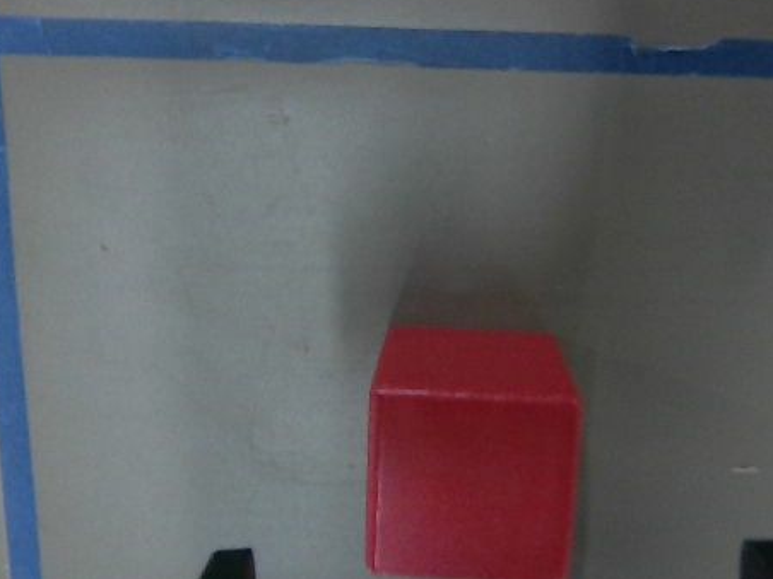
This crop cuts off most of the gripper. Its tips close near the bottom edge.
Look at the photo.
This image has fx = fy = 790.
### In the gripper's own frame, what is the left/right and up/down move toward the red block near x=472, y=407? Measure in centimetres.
left by 0.3; up by 2.6

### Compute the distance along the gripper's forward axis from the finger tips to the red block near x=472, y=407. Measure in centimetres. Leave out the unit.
2.2

